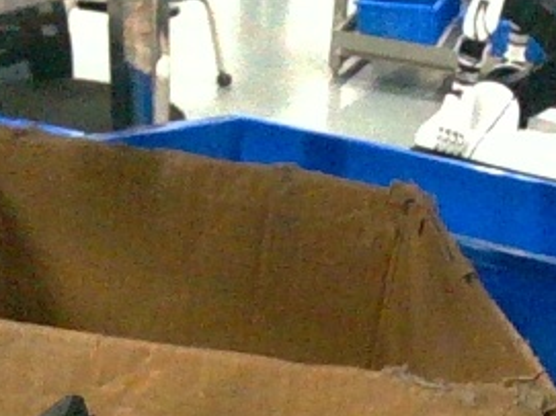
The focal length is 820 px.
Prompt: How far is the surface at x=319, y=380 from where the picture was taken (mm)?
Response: 250 millimeters.

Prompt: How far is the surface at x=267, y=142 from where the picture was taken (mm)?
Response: 918 millimeters.

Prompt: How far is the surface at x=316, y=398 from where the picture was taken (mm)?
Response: 251 millimeters.

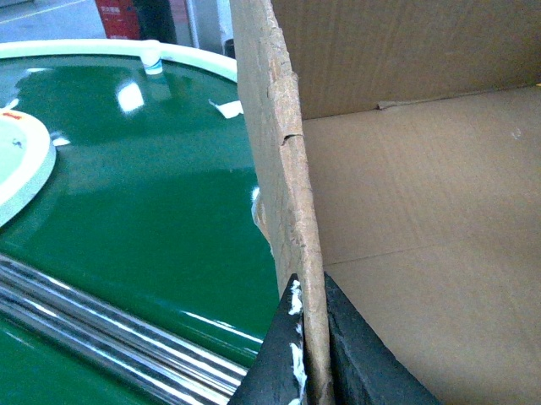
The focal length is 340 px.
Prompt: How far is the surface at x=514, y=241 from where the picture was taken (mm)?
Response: 281 millimeters.

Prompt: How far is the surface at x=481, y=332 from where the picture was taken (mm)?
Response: 246 millimeters.

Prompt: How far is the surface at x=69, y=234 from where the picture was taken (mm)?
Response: 554 millimeters.

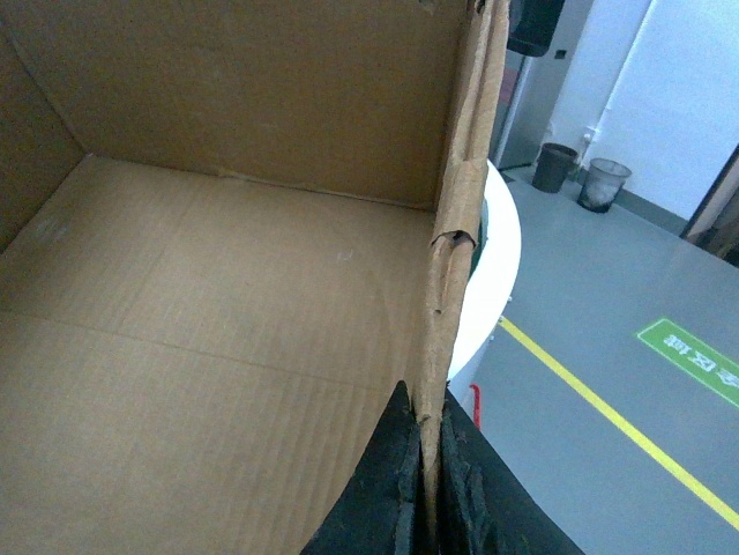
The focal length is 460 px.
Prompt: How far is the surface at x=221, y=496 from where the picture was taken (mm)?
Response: 240 millimeters.

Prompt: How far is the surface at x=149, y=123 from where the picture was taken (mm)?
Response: 334 millimeters.

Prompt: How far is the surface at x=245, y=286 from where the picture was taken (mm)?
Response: 314 millimeters.

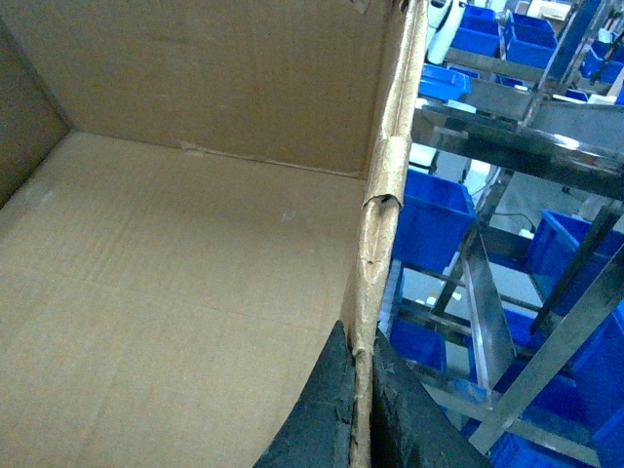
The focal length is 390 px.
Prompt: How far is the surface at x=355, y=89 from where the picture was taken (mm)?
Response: 269 millimeters.

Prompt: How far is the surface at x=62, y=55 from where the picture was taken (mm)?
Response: 295 millimeters.

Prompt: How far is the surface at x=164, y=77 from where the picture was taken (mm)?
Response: 293 millimeters.

